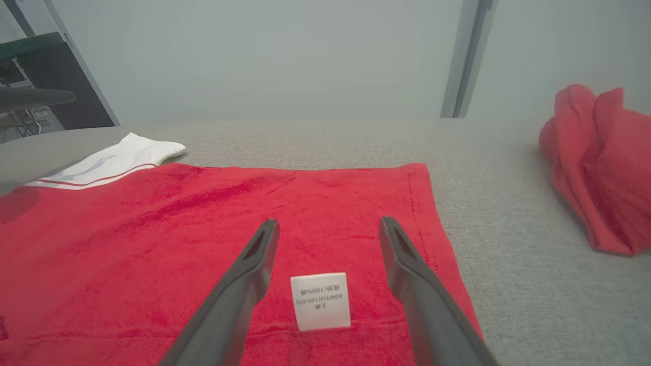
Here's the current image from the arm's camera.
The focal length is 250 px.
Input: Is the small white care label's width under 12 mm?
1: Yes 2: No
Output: 2
